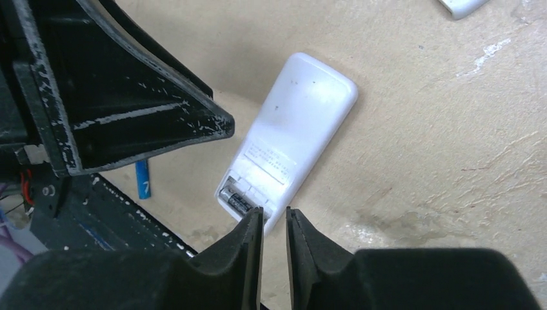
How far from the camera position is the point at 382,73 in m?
0.182

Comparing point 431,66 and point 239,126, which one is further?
point 239,126

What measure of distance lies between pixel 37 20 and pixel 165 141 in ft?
0.225

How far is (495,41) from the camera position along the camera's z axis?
0.156 metres

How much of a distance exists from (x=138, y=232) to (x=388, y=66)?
0.275 metres

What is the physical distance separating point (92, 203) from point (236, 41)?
24.4 cm

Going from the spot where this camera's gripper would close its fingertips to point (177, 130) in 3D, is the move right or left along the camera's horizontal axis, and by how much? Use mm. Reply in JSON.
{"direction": "left", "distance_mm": 51}

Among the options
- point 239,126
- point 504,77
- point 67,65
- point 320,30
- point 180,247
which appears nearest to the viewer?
point 67,65

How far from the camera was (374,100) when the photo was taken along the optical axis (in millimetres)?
185

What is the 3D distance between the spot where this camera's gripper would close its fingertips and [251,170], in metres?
0.065

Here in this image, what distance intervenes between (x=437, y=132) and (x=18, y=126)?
0.693ft

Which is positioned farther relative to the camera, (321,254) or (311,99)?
(311,99)

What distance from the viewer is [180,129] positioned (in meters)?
0.148

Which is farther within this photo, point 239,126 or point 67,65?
point 239,126

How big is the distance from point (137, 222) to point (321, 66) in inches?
9.36

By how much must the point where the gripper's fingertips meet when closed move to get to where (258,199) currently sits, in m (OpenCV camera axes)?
(-0.013, 0.004, 0.061)

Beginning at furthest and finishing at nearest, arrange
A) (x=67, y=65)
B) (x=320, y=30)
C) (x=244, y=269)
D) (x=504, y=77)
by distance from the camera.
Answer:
(x=320, y=30) > (x=504, y=77) > (x=67, y=65) > (x=244, y=269)

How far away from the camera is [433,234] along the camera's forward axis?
17.7 cm

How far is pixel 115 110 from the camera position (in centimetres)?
12.5

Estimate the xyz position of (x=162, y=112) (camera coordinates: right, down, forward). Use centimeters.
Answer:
(-5.8, -2.3, 13.9)

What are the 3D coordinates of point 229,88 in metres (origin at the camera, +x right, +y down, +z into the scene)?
(-0.040, -0.058, 0.230)

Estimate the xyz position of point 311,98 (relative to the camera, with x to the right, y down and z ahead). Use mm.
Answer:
(22, -40, 184)

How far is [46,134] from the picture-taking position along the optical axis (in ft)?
0.359

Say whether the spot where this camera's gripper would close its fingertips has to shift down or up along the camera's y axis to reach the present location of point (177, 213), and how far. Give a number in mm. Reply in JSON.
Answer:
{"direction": "down", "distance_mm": 25}

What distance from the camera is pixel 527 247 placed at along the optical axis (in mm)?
158

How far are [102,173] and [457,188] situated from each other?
33.1cm

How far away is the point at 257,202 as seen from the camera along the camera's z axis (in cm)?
21.1
